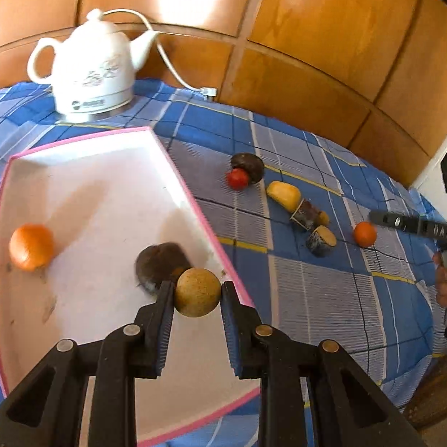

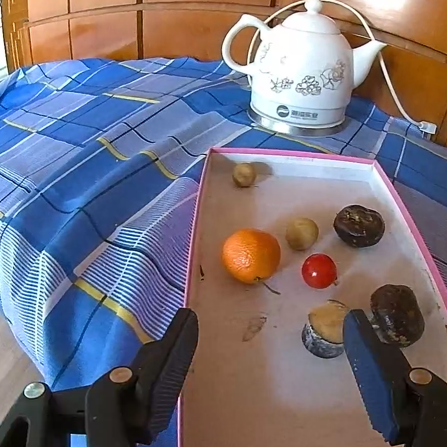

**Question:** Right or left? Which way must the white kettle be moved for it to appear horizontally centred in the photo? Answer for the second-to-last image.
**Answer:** right

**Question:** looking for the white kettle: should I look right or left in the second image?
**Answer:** right

